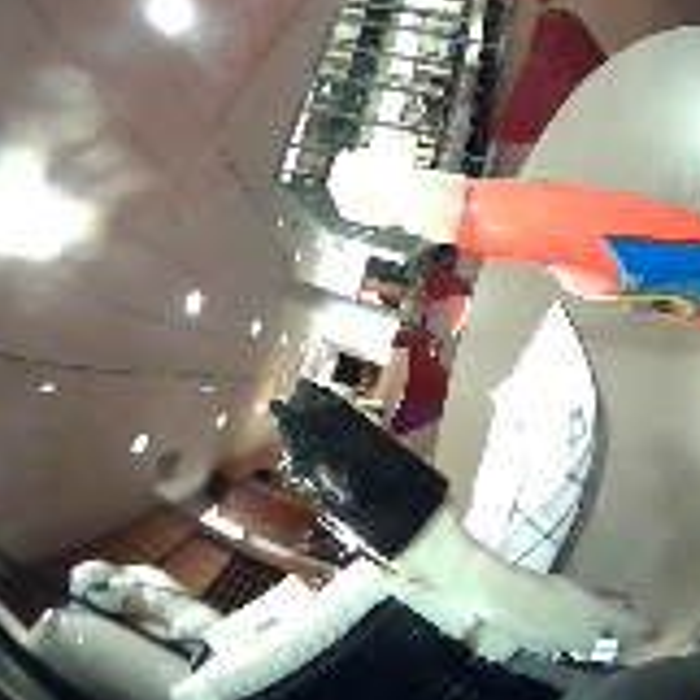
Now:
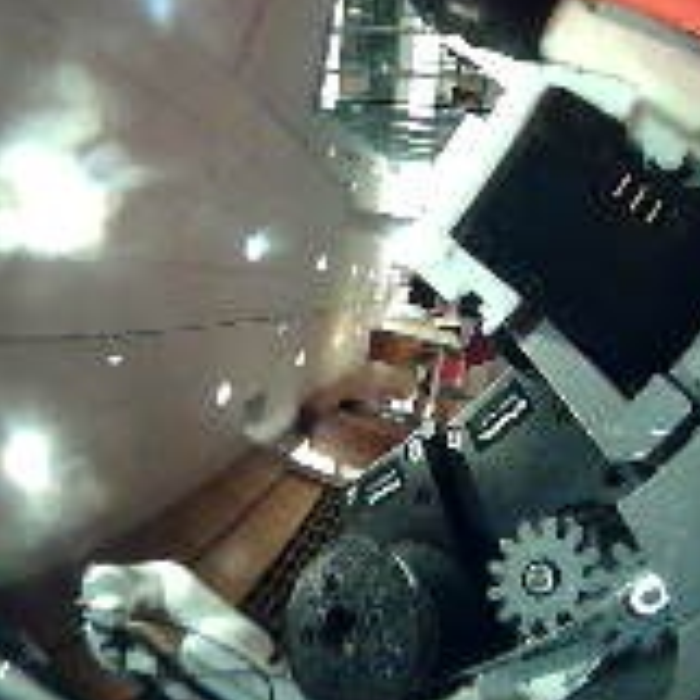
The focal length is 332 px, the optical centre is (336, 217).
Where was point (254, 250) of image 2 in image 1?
[193, 307]
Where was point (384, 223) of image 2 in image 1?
[320, 297]
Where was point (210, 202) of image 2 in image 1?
[163, 251]
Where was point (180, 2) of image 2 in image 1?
[178, 58]
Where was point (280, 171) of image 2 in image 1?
[232, 233]
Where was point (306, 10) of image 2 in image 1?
[285, 86]
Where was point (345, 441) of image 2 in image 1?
[255, 510]
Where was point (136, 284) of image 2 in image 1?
[78, 318]
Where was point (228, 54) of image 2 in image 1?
[208, 115]
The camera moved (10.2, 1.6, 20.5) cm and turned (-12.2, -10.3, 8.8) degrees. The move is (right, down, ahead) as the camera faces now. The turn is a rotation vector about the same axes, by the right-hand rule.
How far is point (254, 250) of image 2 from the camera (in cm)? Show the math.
Match in image 1: (193, 307)
Lens distortion: too large to triangulate
Estimated depth ≈ 361.3 cm
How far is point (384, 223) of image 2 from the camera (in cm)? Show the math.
Match in image 1: (320, 297)
Lens distortion: small
Corrected for the turn = (320, 297) rotated by (12.2, 10.3, -8.8) degrees = (386, 222)
Disparity in x = 386 - 384 = 2 px, too small to triangulate
Estimated depth ≈ 614.0 cm
